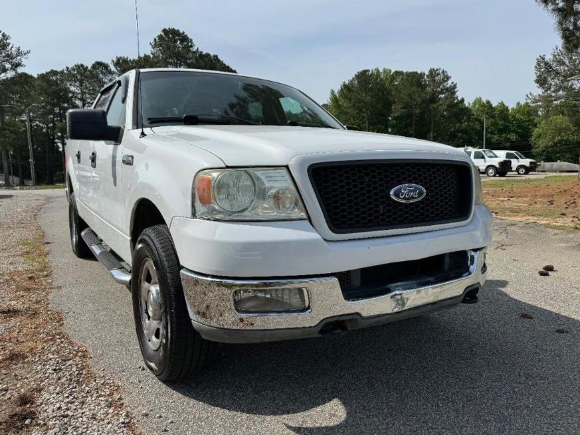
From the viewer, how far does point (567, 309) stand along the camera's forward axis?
354cm

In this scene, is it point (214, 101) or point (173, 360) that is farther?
point (214, 101)

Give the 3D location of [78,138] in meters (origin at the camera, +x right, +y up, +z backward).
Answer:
(-1.32, 0.49, -2.84)

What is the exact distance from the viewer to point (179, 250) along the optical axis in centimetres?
208

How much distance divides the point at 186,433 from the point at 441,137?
63.9 m

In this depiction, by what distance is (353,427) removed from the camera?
2.04 m

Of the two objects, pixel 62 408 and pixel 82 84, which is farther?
pixel 82 84

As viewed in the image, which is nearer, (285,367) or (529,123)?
(285,367)

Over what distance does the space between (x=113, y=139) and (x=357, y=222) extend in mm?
1852

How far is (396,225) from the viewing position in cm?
225

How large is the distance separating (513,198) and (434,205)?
10219 mm

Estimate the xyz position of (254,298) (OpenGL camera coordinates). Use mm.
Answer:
(-150, -344, -1956)

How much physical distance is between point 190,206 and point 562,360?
7.54 ft

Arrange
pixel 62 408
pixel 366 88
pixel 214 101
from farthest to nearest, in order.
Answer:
pixel 366 88, pixel 214 101, pixel 62 408

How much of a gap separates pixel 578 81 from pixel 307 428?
46741 mm

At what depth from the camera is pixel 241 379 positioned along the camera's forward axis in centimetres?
246

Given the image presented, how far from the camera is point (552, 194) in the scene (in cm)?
1110

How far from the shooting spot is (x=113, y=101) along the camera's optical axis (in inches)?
158

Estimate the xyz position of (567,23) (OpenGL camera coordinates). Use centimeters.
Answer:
(875, 613, -1454)

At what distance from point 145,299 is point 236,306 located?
2.85 feet

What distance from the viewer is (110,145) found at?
10.9ft

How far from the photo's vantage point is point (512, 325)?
321cm

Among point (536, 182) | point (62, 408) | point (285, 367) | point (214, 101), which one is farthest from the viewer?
point (536, 182)
